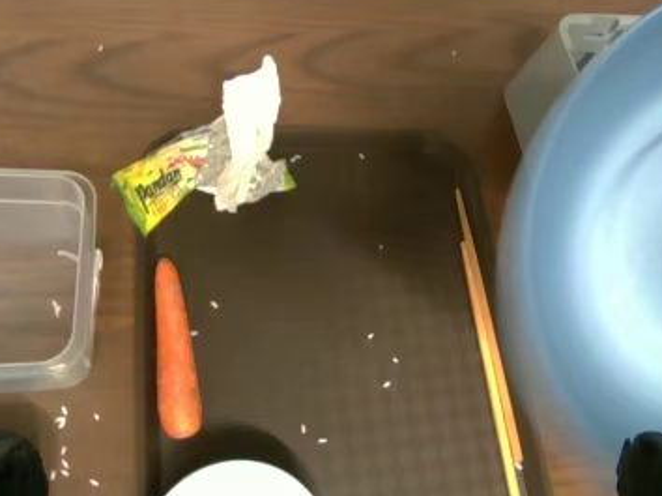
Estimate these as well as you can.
The arm's lateral step to align the jaws with the dark brown serving tray near 326,268 is 0.7cm left.
The arm's lateral step to align the jaws with the orange carrot near 182,412 is 10.3cm left.
Along where the gripper points, the separation between its tips and the orange carrot near 182,412 is 25.2cm.
The axial distance from the jaws to the dark brown serving tray near 326,268 is 37.7cm.
